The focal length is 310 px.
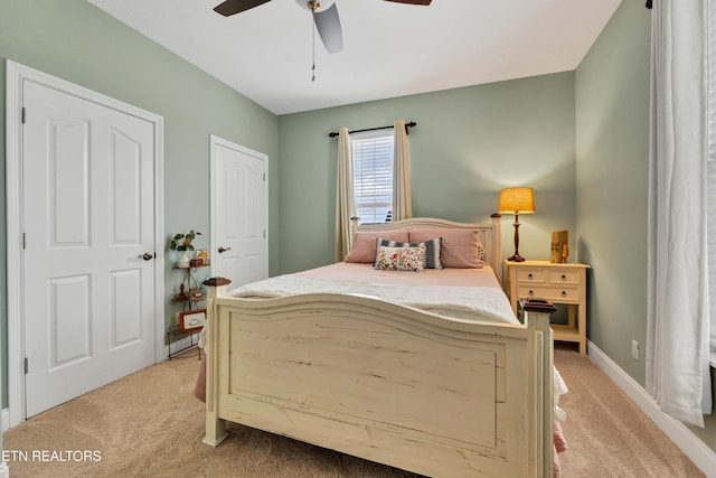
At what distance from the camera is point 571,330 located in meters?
2.86

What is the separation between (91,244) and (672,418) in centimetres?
346

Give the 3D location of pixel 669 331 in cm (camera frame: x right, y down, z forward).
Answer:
(139, 41, 140)

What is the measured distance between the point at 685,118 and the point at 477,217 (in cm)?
198

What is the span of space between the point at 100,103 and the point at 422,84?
2.79 metres

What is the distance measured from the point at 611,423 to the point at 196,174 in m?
3.55

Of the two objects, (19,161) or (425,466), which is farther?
(19,161)

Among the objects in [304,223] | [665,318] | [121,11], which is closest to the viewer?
[665,318]

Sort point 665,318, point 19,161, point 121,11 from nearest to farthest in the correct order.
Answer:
point 665,318
point 19,161
point 121,11

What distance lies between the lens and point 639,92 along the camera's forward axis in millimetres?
1902

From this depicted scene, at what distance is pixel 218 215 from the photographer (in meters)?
3.21

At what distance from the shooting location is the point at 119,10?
7.18 feet

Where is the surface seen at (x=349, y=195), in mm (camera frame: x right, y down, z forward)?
(-100, -522, 3752)

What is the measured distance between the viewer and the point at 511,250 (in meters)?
3.24

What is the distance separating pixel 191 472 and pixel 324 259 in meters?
2.75

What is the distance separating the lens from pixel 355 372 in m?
1.30

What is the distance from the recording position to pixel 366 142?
3.78 m

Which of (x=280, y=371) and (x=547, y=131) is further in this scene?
(x=547, y=131)

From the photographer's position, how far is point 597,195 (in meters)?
2.54

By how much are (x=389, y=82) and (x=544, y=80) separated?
5.02 feet

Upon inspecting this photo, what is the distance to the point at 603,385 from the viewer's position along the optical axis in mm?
2137

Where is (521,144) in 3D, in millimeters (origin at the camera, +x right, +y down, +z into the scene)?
(1677, -961, 3211)

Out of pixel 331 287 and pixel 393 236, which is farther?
pixel 393 236
